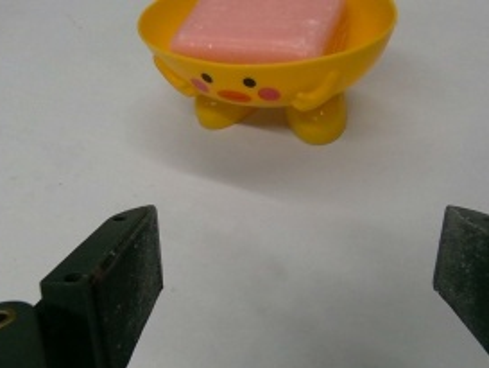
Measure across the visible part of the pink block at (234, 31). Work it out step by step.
Physical size: about 7.3 cm
Endpoints: (178, 31), (334, 31)
Size in pixels = 334 - 178 = 156 px
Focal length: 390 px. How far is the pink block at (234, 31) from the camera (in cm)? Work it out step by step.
Distance = focal length * physical size / size in pixels = 390 * 7.3 / 156 = 18.2 cm
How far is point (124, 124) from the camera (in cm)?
24.4
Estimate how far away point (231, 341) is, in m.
0.16
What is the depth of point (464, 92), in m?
0.20
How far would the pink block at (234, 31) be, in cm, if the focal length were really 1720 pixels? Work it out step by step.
Distance = focal length * physical size / size in pixels = 1720 * 7.3 / 156 = 80.5 cm
